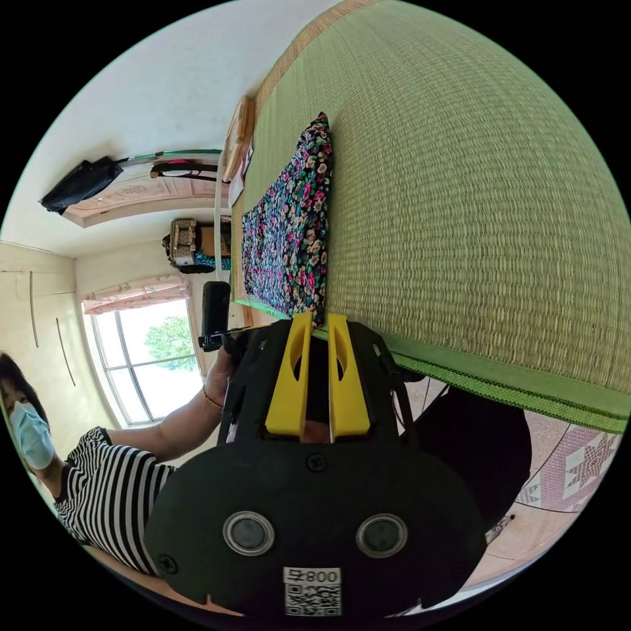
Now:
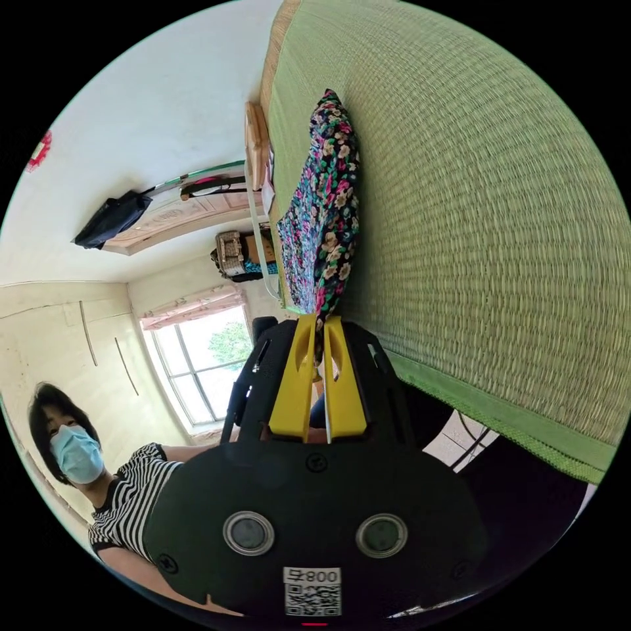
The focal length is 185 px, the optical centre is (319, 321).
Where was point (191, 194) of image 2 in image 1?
[161, 173]
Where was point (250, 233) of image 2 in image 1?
[208, 223]
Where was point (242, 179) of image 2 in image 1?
[214, 168]
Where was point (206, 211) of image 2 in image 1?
[168, 194]
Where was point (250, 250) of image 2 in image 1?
[203, 241]
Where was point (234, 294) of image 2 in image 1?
[179, 285]
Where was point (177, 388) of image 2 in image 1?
[113, 382]
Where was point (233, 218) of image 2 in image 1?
[193, 206]
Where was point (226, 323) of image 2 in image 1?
[166, 318]
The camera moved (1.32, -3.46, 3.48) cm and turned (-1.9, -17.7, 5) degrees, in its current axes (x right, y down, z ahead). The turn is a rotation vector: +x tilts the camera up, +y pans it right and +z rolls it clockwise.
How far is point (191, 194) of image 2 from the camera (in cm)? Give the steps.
In image 1: (161, 173)
Lens distortion: too large to triangulate
Estimated depth ≈ 72.2 cm
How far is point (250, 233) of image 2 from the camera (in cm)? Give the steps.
In image 1: (208, 223)
Lens distortion: too large to triangulate
Estimated depth ≈ 166.9 cm
